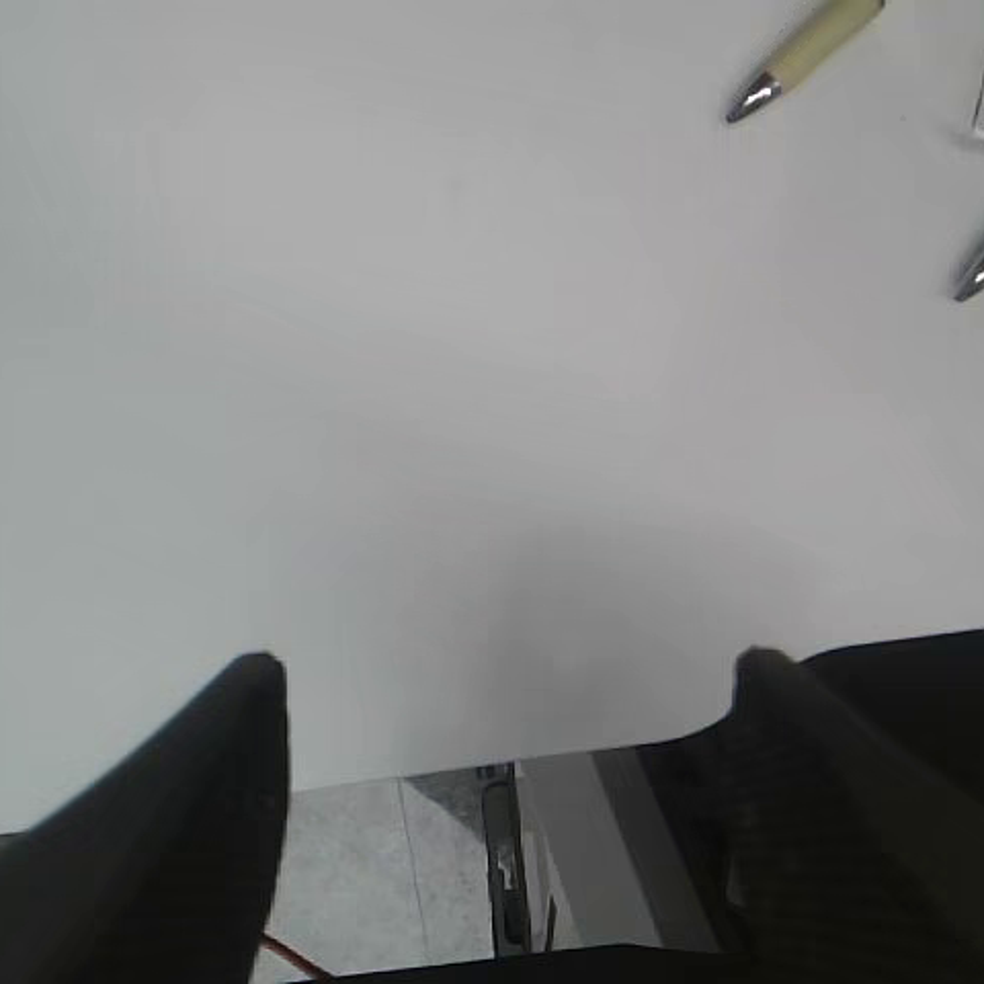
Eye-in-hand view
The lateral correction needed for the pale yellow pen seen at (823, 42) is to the right.
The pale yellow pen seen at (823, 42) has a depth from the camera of 0.303 m.
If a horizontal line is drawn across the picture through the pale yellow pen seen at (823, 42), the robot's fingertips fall below it.
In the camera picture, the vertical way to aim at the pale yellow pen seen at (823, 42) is up.
